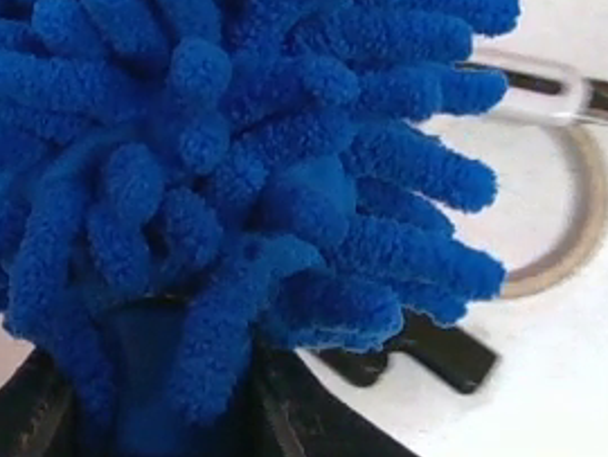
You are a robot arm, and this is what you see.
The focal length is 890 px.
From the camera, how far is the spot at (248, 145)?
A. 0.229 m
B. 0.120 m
B.
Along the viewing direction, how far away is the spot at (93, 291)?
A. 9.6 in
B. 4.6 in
B.
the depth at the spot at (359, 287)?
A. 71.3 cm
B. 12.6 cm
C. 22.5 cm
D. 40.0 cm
B.
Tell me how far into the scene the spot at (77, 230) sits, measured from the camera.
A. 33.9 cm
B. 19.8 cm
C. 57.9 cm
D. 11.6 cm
D.
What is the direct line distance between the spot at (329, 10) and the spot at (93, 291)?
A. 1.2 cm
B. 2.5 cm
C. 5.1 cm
C.
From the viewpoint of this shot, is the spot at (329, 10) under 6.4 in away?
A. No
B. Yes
B.
